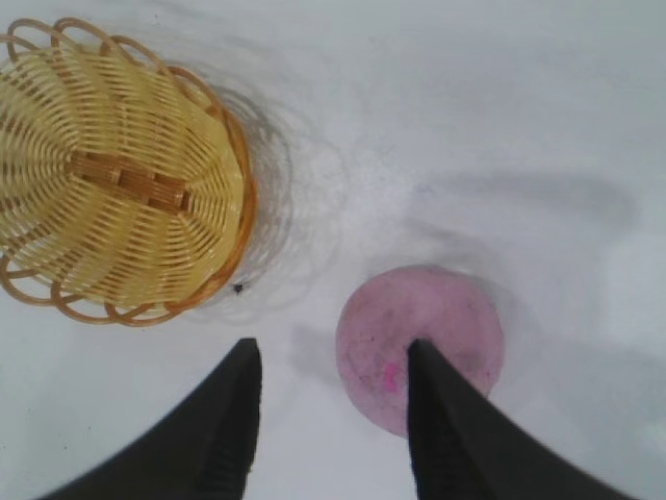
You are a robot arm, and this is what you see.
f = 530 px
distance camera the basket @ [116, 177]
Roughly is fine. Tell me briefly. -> Roughly 267mm.
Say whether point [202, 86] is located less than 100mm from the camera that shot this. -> Nope
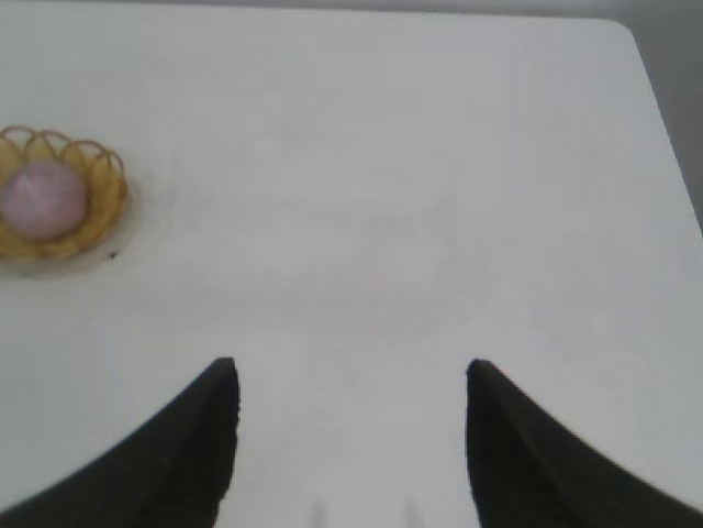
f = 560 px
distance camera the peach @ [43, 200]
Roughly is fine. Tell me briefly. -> Roughly 436mm.
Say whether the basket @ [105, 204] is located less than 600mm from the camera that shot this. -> Yep
